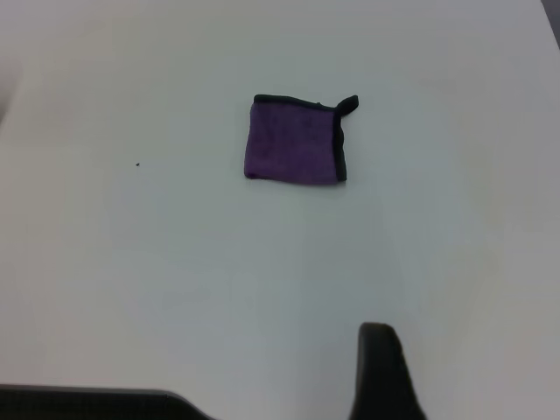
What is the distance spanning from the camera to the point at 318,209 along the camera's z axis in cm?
55.8

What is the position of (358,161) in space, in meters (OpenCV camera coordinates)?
(0.092, -0.059, 0.592)

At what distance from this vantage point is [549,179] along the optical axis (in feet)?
1.894

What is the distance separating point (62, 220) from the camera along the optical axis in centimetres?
55.3

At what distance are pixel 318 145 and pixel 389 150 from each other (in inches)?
3.21

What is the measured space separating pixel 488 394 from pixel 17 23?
0.716 metres

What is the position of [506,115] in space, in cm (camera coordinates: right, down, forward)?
(26.9, -11.5, 62.7)

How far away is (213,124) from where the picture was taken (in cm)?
62.2

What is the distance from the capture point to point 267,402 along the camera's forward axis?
45.4 centimetres

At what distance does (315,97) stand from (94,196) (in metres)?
0.281

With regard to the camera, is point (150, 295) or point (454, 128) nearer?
point (150, 295)

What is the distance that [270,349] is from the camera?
1.568 feet

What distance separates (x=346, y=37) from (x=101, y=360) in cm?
49.3

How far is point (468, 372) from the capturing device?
467mm

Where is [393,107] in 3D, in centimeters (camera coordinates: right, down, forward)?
(14.0, -12.8, 63.5)

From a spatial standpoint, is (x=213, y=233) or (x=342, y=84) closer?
(x=213, y=233)

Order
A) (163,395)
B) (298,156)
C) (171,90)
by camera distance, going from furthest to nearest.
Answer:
(171,90) > (298,156) > (163,395)

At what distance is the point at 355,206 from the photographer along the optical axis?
560 mm

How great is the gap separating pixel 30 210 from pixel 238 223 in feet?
0.714

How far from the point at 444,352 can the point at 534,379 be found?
0.251 ft

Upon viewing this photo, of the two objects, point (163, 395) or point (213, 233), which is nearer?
point (163, 395)

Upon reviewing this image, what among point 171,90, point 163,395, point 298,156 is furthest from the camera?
point 171,90

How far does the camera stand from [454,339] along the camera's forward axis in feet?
1.583
